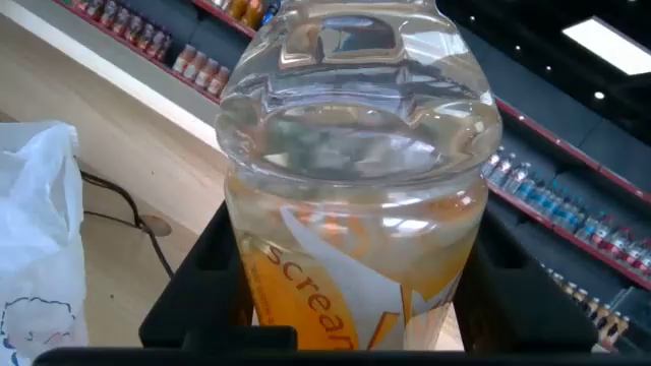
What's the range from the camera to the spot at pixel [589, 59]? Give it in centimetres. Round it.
Its depth is about 167 cm.

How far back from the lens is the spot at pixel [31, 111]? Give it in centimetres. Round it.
About 44 cm from the camera.

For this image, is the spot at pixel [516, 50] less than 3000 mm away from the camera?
yes

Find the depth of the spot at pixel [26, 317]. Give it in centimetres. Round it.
It's 19 cm away.

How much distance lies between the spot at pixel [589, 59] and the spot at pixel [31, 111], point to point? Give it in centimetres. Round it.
The distance is about 217 cm.

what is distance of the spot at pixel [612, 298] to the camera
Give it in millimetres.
It's 2006 mm away.

